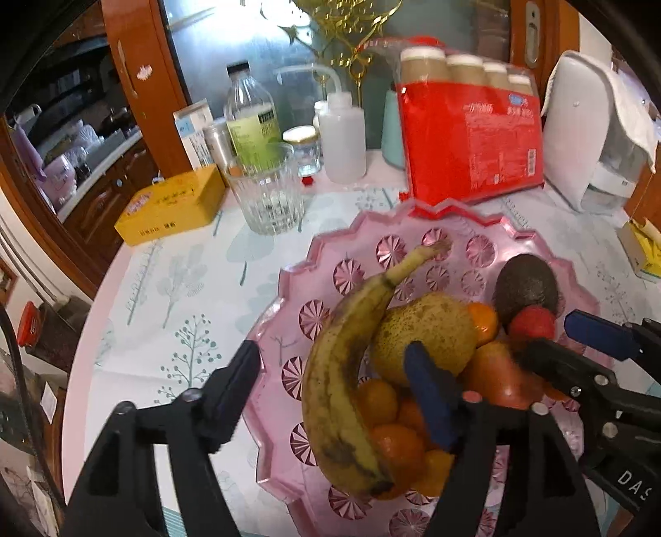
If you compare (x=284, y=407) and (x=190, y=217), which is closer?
(x=284, y=407)

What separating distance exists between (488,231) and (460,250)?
0.03 meters

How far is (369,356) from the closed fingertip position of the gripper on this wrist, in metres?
0.04

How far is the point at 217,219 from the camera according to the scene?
1.087 feet

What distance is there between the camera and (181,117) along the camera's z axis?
312 mm

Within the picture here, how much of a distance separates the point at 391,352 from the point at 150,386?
0.761 ft

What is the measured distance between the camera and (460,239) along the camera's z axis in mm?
203

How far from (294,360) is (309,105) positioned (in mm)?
419

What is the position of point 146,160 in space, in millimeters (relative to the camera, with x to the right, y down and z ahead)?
(-1102, -725, 1113)

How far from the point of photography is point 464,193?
0.26 meters

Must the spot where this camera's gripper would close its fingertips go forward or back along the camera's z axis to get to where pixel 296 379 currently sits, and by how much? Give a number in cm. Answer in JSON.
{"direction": "forward", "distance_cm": 1.9}

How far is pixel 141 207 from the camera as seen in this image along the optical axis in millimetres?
311

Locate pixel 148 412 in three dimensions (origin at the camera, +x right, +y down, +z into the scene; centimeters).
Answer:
(-6.2, 4.5, 6.1)

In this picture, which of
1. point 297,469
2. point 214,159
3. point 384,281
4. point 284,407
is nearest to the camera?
point 297,469

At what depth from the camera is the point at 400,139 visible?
32.1 cm

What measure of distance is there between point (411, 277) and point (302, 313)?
0.10 m

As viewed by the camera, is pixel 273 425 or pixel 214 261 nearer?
pixel 273 425

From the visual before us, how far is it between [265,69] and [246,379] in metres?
0.46

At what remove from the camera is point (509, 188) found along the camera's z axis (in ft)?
0.91

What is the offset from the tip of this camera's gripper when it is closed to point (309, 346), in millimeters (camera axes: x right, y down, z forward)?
(-13, 10, 36)

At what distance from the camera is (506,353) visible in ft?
0.42

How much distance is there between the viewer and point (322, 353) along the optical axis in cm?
14.0

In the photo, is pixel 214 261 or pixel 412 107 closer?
pixel 412 107

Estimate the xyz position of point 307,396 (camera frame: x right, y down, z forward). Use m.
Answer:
(-0.011, 0.062, 0.125)

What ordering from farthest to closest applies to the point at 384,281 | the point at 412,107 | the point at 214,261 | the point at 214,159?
the point at 214,159
the point at 214,261
the point at 412,107
the point at 384,281

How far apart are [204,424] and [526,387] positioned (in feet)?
0.57

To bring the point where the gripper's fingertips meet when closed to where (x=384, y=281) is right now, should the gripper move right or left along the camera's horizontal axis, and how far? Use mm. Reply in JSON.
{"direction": "right", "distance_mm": 35}
